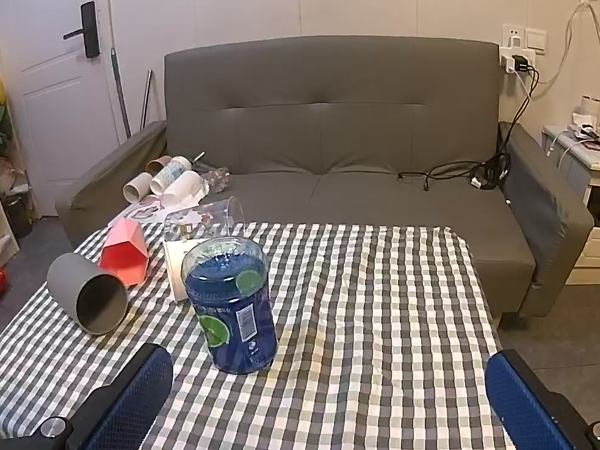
Question: If a marble started at the grey cup at (78, 288) and rolled straight toward the right edge of the photo, would it cross the photo's centre line?
Answer: yes

Question: If you reflected this image in a mirror held along its bottom edge, would the reflection show the grey cup at (78, 288) to the left or right of the blue cup at (224, 274)?
Answer: left

